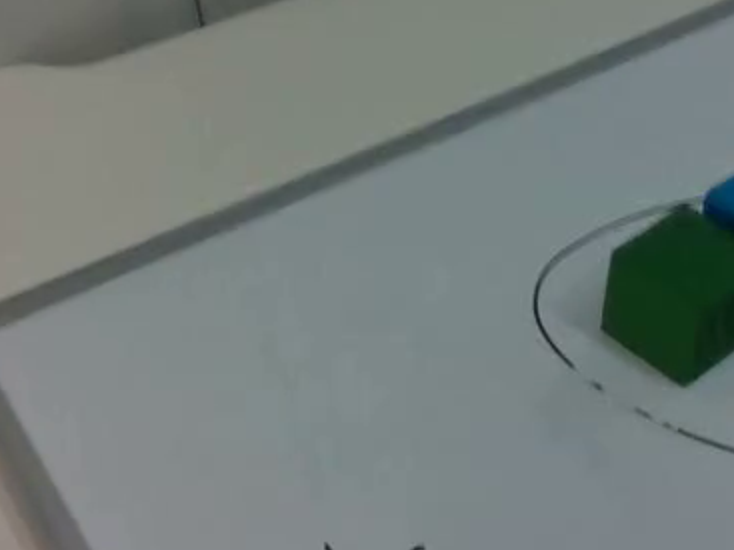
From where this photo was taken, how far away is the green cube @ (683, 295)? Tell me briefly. Along the camera's viewing axis, the green cube @ (683, 295) is 49.3 cm out.
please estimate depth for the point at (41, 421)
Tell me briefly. The depth of the point at (41, 421) is 53.4 cm.
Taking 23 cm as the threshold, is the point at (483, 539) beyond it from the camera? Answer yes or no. yes
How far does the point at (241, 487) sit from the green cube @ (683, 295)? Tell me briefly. The estimated distance from the point at (241, 487) to the green cube @ (683, 295) is 19.5 cm.
